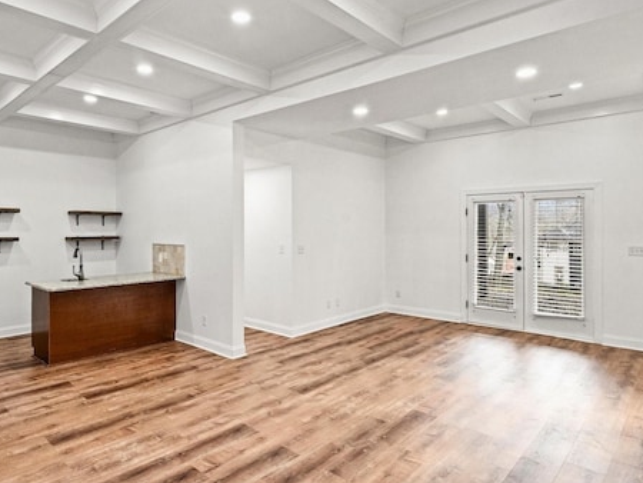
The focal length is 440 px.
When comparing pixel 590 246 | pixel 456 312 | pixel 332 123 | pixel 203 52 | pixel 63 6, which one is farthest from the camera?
pixel 456 312

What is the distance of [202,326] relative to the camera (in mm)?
5474

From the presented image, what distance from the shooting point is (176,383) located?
13.6 feet

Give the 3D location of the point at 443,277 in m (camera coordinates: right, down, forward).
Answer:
(1.97, 0.59, 7.34)

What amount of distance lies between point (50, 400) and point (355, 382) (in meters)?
2.78

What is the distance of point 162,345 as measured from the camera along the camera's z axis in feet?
18.1

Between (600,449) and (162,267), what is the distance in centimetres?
514

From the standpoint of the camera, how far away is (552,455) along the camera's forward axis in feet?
10.0

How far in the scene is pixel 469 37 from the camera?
323 cm

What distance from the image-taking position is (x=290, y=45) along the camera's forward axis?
3.82 m

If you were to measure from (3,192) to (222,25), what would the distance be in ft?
14.4

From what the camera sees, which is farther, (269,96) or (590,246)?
(590,246)

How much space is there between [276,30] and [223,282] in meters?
2.88

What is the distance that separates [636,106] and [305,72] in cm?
432

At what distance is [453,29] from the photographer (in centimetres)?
327

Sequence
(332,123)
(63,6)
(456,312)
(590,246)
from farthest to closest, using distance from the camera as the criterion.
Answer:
(456,312), (590,246), (332,123), (63,6)

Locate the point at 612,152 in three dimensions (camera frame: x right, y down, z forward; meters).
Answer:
(3.73, -1.16, 5.95)

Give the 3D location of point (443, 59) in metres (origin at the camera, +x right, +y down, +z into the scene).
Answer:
(0.90, -1.37, 3.34)

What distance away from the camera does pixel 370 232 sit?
7.66 m

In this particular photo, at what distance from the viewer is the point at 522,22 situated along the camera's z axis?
2997mm

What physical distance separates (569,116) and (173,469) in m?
6.35

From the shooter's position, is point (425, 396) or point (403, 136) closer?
point (425, 396)
